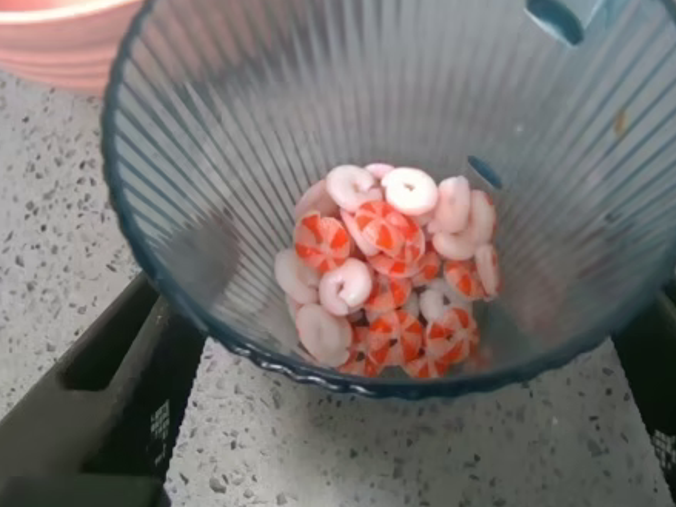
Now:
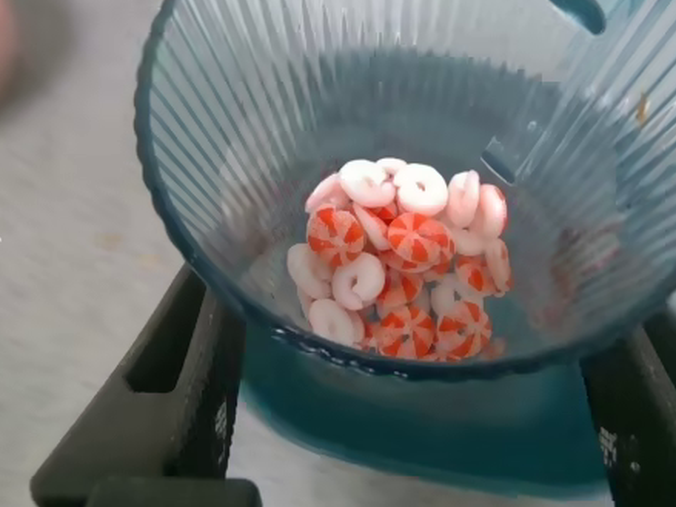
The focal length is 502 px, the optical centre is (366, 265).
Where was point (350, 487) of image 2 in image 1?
out of view
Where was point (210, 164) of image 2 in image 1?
moved
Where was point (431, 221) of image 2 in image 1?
moved
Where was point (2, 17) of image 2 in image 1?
out of view
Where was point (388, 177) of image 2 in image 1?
moved
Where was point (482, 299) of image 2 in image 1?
moved
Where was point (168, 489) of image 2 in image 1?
on the gripper
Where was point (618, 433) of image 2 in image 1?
on the gripper
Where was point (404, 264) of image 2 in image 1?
moved
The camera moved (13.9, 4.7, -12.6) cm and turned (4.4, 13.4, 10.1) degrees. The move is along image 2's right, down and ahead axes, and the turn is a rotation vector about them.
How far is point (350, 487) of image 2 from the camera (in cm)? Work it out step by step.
Match in image 1: out of view, so can't triangulate
Depth ≈ 25.0 cm
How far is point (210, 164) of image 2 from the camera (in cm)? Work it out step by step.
Match in image 1: it moved, so can't triangulate
Depth ≈ 10.4 cm
